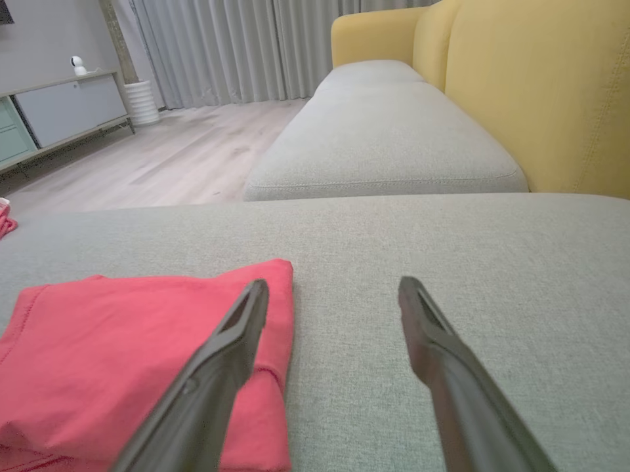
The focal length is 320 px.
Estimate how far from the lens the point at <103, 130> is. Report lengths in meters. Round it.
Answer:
3.0
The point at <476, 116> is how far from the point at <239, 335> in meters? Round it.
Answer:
1.0
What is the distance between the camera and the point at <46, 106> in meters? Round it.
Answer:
2.1
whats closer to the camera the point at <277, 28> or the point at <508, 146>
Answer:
point at <508, 146>
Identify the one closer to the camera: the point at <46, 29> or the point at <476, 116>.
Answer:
point at <476, 116>
